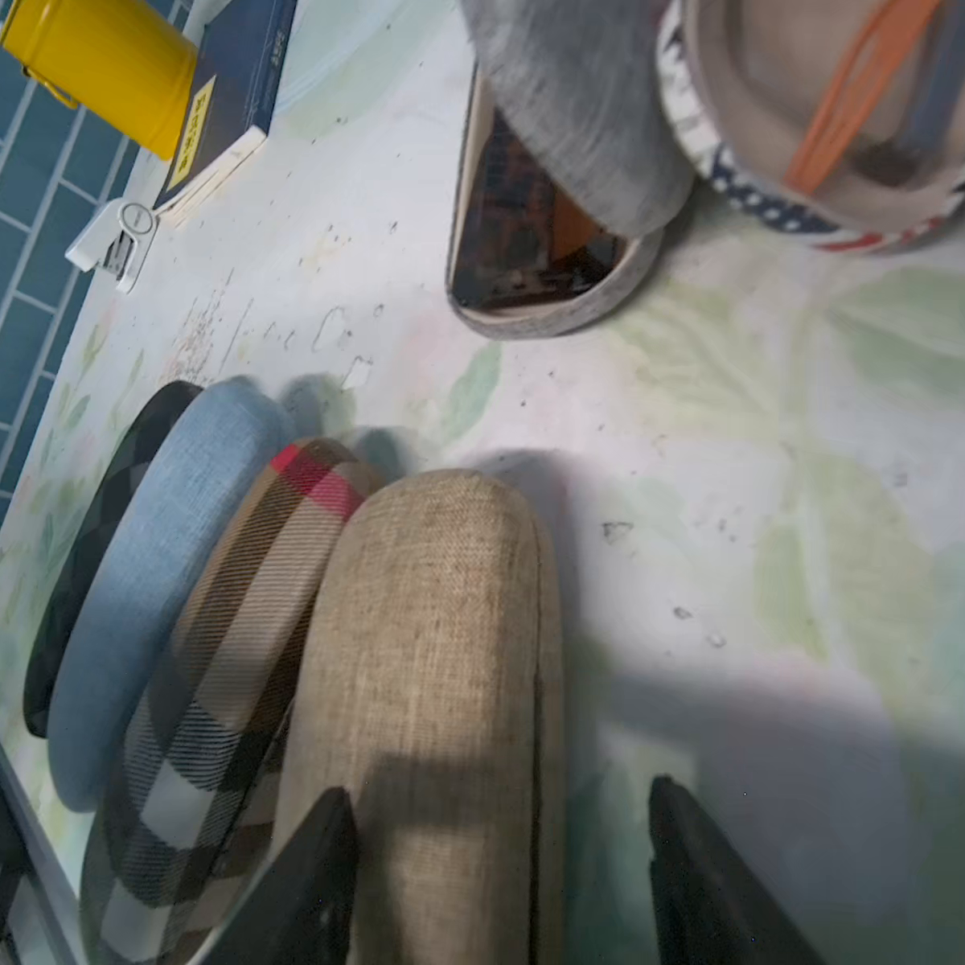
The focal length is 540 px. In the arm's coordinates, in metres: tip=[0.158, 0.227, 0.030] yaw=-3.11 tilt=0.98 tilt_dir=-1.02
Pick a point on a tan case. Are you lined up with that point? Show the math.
Tan case: pixel (434, 636)
Going straight down, the gripper lands at: (504, 808)
Gap right in the image ≈ -0.011 m
Gap up in the image ≈ 0.027 m
Image right, in the arm's axes = (cos(yaw), sin(yaw)) = (cos(-3.11), sin(-3.11)) = (-1.000, -0.032)
Image up, in the arm's axes = (-sin(yaw), cos(yaw)) = (0.032, -1.000)
Move = gap right * image right + gap up * image up = -0.011 * (-1.000, -0.032) + 0.027 * (0.032, -1.000) = (0.012, -0.027) m
Target = tip + move = (0.158, 0.227) + (0.012, -0.027) = (0.170, 0.200) m
Distance to move = sqrt(0.012^2 + (-0.027)^2) = 0.030 m
Lined up (within 0.02 m)? 0.030 >= 0.02, so no
